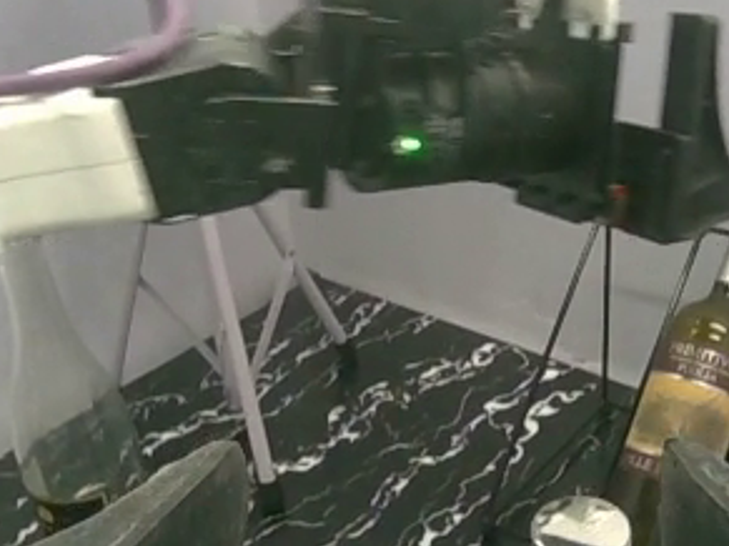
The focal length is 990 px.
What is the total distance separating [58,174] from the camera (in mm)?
374

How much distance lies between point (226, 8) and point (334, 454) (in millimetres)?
499

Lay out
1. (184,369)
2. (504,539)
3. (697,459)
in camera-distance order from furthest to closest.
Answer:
(184,369) > (504,539) > (697,459)

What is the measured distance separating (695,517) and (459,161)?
298 millimetres

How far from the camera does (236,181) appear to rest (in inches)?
15.12

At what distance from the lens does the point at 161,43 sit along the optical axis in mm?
403

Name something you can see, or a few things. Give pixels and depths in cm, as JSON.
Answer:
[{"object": "flask", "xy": [61, 404], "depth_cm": 68.1}]

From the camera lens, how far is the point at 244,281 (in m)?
1.18

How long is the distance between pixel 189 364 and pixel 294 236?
0.780 ft

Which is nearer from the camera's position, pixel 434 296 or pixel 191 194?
pixel 191 194

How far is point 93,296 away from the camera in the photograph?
40.67 inches

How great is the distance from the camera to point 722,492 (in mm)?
114

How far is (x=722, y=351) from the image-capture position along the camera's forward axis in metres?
0.67

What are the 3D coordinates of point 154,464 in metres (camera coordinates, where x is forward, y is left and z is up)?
(0.896, 0.188, -0.173)

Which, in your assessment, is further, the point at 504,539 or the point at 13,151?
the point at 504,539

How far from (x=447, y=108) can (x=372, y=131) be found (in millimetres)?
32

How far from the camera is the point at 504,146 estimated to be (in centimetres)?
41.4

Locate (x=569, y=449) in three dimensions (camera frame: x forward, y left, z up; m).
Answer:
(0.849, -0.182, -0.156)
